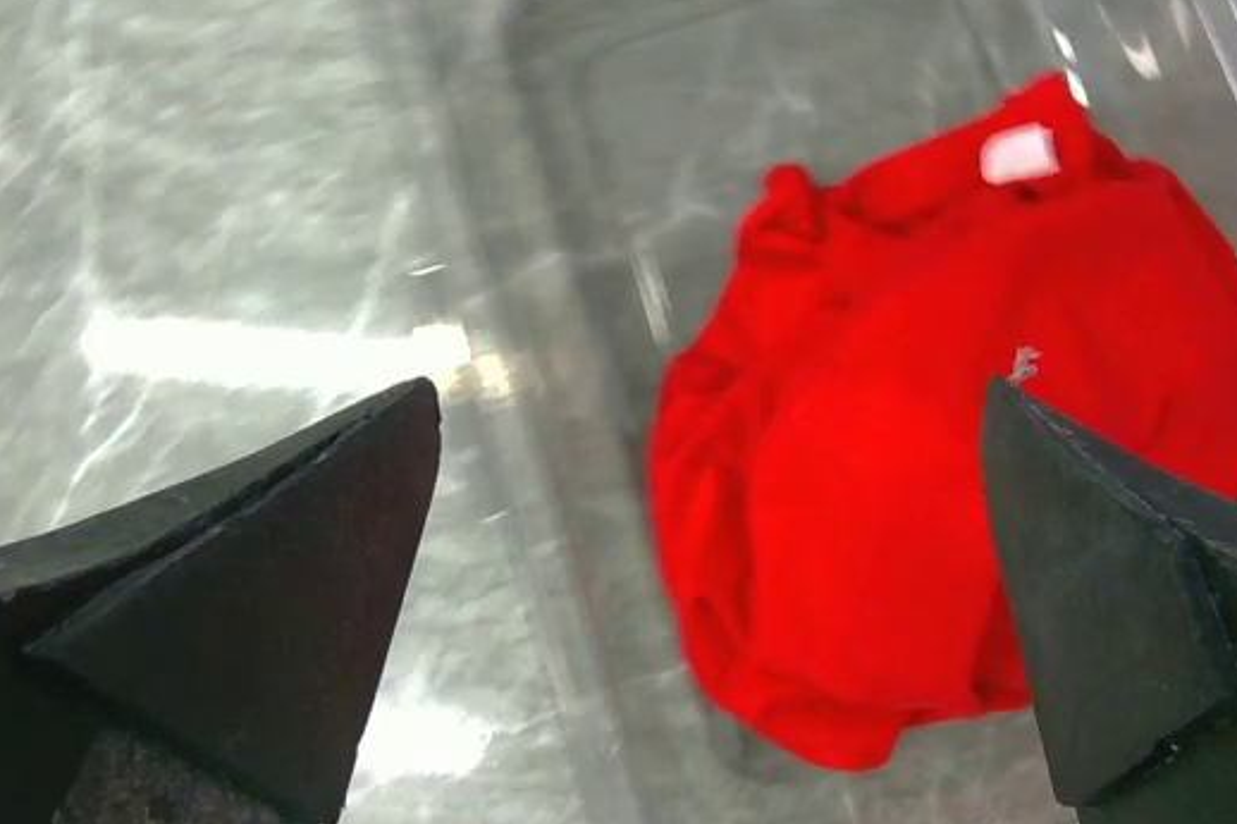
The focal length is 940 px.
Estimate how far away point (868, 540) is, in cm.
31.4
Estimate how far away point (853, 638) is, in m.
0.317
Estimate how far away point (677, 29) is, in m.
0.436
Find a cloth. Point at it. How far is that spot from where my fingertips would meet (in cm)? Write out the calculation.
Where the fingertips would meet: pixel (703, 403), depth ≈ 14.9 cm
Cloth: pixel (1023, 254), depth ≈ 32.7 cm
Forward = object depth − fingertip depth = 32.7 − 14.9 = 17.8 cm
Right of the fingertips ≈ 10.5 cm
Down from the fingertips ≈ -3.0 cm
Straight-line distance = √(forward² + right² + down²) = √(17.8² + 10.5² + (-3.0)²) = 20.9 cm
